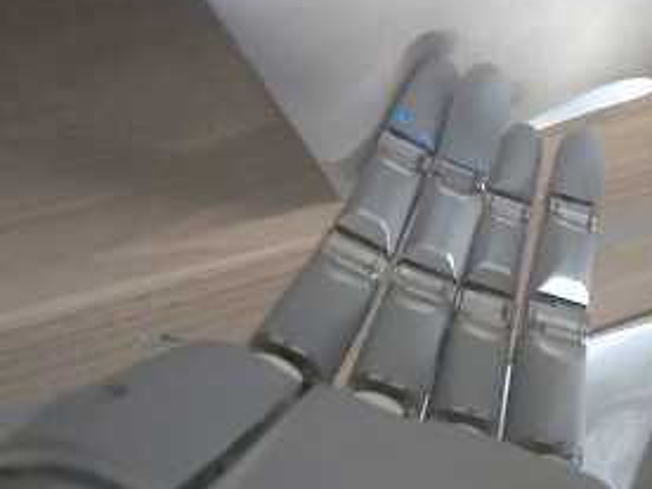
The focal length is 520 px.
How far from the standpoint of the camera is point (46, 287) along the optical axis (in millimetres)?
208

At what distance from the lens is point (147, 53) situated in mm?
139

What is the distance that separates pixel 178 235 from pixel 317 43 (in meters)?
0.088

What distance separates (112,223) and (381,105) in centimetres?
8.8

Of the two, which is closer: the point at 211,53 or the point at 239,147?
the point at 211,53

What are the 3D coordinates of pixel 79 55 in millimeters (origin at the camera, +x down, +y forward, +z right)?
(-36, 138, -48)

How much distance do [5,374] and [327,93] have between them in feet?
0.598

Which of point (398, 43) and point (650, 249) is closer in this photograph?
point (398, 43)

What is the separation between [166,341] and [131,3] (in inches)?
6.36

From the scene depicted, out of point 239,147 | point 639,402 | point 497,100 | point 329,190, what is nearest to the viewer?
point 497,100

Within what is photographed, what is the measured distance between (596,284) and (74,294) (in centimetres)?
30.8

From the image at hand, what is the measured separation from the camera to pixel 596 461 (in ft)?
1.435

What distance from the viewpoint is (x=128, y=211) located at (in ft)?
0.603

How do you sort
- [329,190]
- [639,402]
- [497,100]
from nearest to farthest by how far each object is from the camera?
[497,100] → [329,190] → [639,402]

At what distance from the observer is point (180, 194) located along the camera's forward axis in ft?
0.594

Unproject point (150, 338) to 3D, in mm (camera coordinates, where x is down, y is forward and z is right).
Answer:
(39, 257, -69)

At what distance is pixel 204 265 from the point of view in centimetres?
21.8

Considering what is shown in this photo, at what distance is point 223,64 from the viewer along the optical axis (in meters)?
0.144

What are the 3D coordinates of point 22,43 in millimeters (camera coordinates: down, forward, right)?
(-36, 134, -56)

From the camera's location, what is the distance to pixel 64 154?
0.528 feet

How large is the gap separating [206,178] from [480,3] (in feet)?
0.303

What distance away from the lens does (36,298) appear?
0.213 metres

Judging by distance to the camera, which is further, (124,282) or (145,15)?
(124,282)
